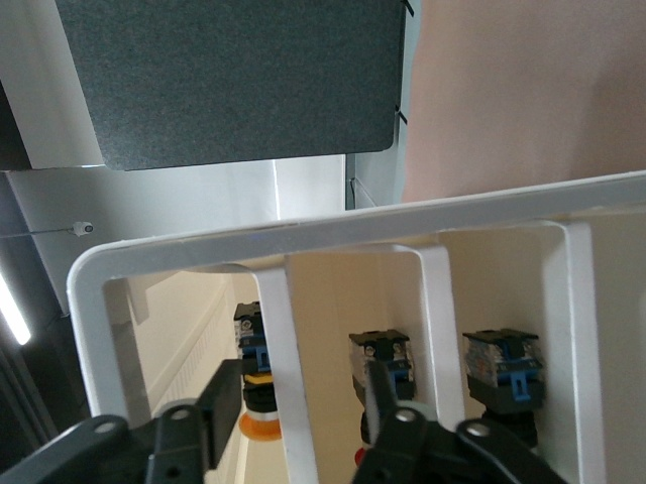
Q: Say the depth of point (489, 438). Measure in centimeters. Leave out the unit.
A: 10.3
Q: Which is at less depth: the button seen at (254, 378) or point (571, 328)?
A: point (571, 328)
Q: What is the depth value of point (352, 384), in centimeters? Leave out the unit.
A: 25.0
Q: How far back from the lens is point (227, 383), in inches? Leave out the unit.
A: 5.5
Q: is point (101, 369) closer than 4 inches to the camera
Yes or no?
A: No
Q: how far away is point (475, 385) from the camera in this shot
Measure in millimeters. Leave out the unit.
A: 228
